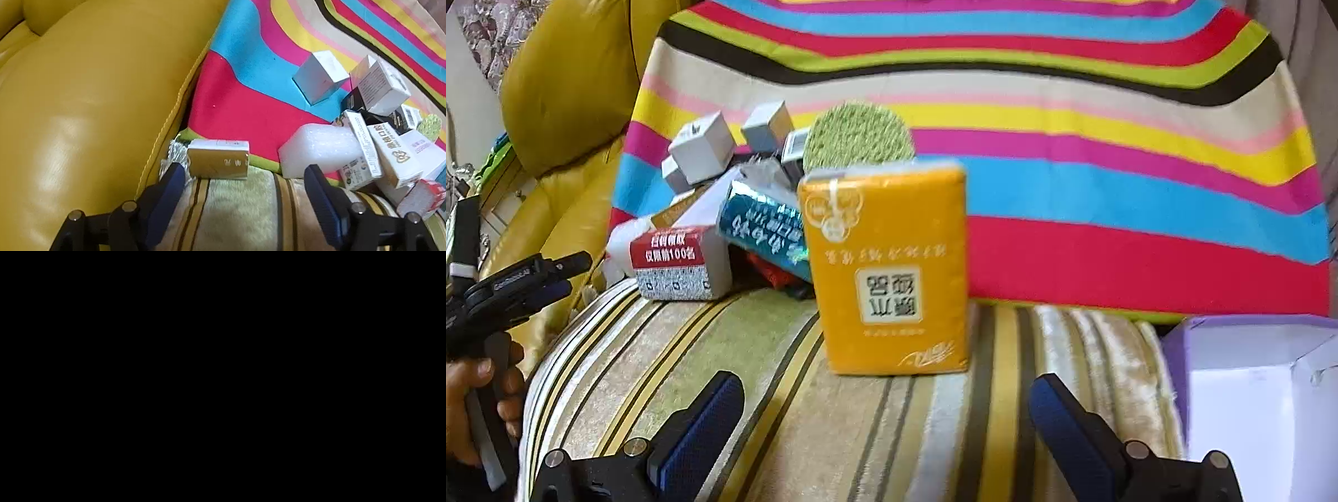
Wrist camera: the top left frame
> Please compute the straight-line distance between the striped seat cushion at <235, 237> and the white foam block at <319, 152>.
Roughly 3.0 inches.
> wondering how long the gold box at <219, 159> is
Roughly 1.6 inches.
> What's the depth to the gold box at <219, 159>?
Roughly 5.2 inches.
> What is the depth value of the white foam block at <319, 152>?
Roughly 5.1 inches.
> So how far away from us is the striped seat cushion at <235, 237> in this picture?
Roughly 4.2 inches.
